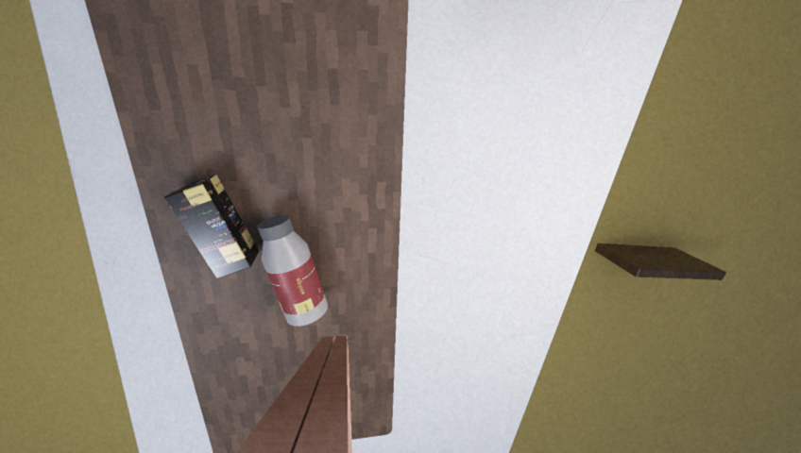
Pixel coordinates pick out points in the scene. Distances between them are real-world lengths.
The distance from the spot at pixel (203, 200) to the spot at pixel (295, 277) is 10.5 centimeters.
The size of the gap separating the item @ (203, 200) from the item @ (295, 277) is 0.9 centimeters.
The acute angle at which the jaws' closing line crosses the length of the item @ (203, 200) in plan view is 75 deg.
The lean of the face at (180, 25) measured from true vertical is 90 deg.
